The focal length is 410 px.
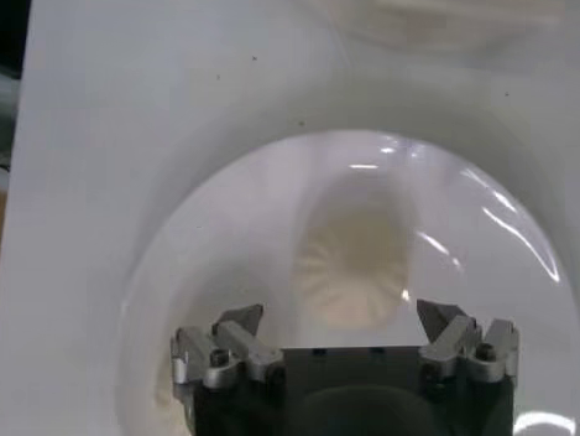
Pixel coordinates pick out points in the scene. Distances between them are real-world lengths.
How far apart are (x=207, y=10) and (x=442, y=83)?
0.182 metres

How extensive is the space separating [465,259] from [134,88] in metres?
0.271

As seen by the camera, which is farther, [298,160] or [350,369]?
[298,160]

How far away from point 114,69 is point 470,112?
0.264m

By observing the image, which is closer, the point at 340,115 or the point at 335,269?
the point at 335,269

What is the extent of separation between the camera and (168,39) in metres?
0.308

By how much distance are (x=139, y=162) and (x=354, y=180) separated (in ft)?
0.510

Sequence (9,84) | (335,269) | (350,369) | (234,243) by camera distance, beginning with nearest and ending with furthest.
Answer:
1. (350,369)
2. (335,269)
3. (234,243)
4. (9,84)

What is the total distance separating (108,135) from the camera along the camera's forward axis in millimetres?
307

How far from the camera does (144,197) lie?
305 millimetres

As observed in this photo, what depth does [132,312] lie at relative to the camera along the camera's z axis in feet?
0.910

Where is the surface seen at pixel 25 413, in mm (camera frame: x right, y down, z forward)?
(-185, 137, 301)

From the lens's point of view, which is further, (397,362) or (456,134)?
(456,134)

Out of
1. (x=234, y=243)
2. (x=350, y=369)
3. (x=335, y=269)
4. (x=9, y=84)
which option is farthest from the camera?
(x=9, y=84)

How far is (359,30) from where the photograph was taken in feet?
0.985

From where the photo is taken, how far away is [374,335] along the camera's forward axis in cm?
29.2

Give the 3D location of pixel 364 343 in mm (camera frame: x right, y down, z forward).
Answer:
(55, 92, 293)

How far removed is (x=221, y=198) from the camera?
28.1 cm

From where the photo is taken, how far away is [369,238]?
27.3 centimetres

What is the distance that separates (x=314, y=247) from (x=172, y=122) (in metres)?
0.140

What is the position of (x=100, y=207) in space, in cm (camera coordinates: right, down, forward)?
(-13.5, -0.7, 30.6)

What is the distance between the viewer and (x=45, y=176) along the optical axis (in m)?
0.308

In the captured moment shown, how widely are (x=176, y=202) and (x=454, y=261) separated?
0.678 ft
